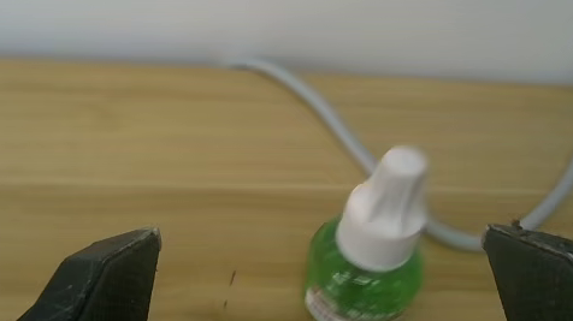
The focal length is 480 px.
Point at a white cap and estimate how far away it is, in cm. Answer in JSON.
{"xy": [383, 221], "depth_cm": 13.7}
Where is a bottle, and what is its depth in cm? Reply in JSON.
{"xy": [364, 269], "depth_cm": 15.1}
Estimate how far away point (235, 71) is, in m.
0.31
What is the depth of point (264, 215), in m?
0.22
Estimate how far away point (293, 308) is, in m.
0.18
